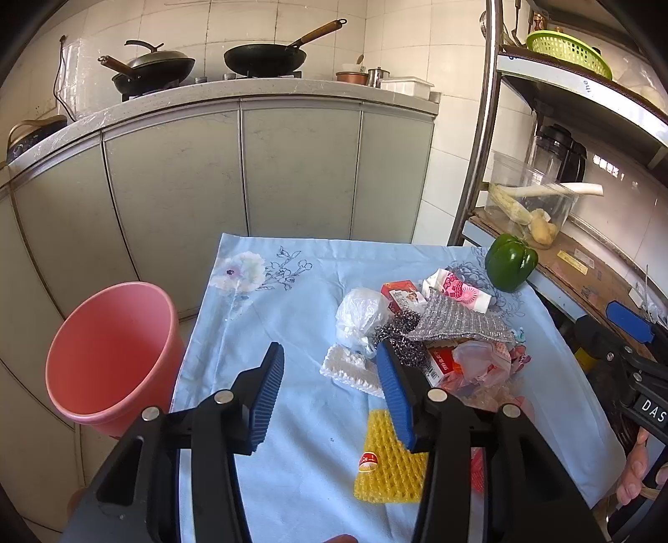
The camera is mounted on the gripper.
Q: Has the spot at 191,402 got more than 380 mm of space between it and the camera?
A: no
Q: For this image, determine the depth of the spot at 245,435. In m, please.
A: 0.065 m
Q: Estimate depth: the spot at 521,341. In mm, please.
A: 216 mm
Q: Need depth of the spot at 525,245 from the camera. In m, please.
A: 0.316 m
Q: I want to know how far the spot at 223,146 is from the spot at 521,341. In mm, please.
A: 758 mm
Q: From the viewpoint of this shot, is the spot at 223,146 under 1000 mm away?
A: yes
